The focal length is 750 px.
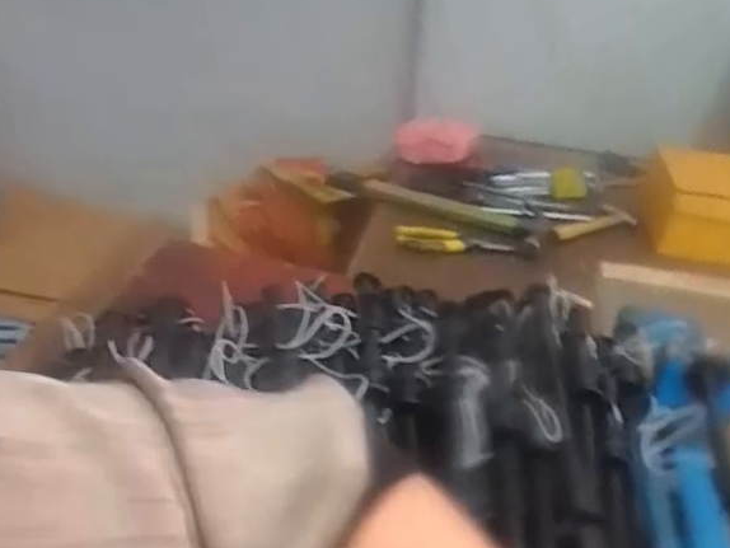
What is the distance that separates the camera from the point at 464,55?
43.16 inches

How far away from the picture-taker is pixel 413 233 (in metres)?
1.041

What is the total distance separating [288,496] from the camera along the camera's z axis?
240 millimetres

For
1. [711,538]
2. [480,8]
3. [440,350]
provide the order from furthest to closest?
[480,8] > [440,350] > [711,538]

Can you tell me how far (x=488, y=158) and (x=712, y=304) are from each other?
1.754ft

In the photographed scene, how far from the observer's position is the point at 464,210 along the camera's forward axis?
3.335 feet

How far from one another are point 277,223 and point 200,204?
125 mm

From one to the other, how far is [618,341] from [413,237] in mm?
471

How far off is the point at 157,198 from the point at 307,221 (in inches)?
10.28

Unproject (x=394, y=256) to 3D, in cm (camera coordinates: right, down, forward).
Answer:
(4.5, -2.5, 107.7)

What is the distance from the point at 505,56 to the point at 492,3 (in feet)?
0.464

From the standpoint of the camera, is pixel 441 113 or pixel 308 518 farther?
pixel 441 113

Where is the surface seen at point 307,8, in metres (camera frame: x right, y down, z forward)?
(-0.023, -0.115, 0.345)

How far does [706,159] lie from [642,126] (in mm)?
514

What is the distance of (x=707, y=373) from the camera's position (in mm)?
528

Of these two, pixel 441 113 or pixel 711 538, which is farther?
pixel 441 113

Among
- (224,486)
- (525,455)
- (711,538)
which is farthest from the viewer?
(525,455)

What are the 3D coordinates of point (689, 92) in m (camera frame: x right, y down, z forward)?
(0.600, -0.338, 1.343)

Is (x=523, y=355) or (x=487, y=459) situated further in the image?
(x=523, y=355)

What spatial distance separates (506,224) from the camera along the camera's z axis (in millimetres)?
1014

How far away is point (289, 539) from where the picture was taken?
23.7 centimetres

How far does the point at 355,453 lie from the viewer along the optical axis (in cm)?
26.0

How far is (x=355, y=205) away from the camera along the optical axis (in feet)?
3.498
